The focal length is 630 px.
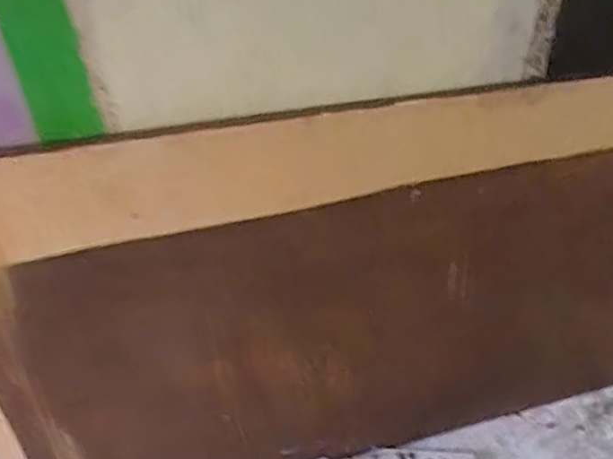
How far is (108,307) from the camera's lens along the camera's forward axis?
4.008 ft

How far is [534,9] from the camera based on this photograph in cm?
107.9

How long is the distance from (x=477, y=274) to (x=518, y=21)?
58.6cm

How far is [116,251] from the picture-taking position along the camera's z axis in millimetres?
1132

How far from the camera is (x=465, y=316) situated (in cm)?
149.5

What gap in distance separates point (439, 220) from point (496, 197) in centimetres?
13.8

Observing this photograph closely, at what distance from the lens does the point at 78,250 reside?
3.480 ft

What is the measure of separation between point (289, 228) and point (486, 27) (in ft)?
1.627

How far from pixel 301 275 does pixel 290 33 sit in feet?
1.524

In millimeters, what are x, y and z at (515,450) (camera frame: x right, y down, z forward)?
(515, 545, 1506)

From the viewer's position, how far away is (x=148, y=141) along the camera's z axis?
96.7 centimetres

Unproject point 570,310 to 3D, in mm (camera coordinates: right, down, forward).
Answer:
(664, 204, 1545)

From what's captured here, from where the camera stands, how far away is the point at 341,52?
1.279 m

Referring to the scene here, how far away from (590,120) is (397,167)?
0.405 m

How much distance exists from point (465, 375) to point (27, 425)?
0.986m

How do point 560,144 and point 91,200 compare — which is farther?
point 560,144

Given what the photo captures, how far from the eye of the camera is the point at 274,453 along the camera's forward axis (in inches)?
57.65

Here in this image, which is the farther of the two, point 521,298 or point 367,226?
point 521,298

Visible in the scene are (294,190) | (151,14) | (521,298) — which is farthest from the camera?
(521,298)

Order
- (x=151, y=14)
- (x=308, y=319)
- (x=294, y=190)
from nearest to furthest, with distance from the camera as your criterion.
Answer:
(x=151, y=14), (x=294, y=190), (x=308, y=319)

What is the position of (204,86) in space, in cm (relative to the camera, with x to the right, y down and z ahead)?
(-20.6, -29.0, 132.4)

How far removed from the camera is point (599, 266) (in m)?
1.493

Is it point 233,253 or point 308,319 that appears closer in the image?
point 233,253
